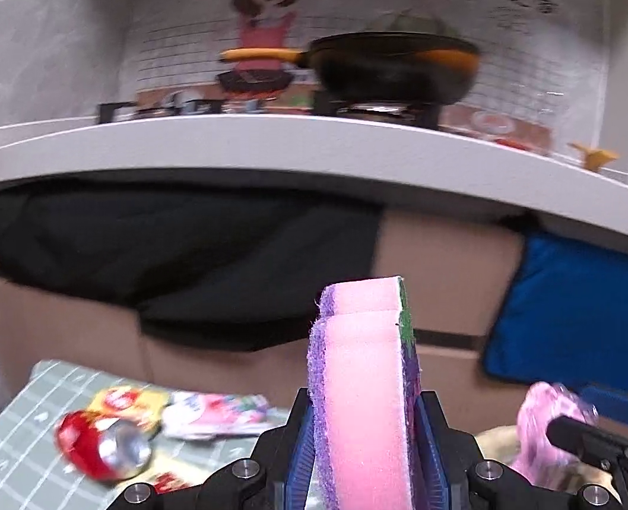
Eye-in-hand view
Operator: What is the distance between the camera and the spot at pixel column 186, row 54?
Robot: The distance between the lens and the spot at pixel column 186, row 54 is 87.2 centimetres.
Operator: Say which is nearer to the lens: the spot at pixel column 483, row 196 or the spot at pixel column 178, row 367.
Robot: Of the spot at pixel column 483, row 196 and the spot at pixel column 178, row 367, nearest the camera position is the spot at pixel column 483, row 196.
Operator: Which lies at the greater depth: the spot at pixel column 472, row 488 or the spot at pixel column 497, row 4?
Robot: Of the spot at pixel column 472, row 488 and the spot at pixel column 497, row 4, the one farther from the camera is the spot at pixel column 497, row 4.
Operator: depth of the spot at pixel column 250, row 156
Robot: Along the camera's viewing axis, the spot at pixel column 250, row 156 is 33.7 centimetres out.
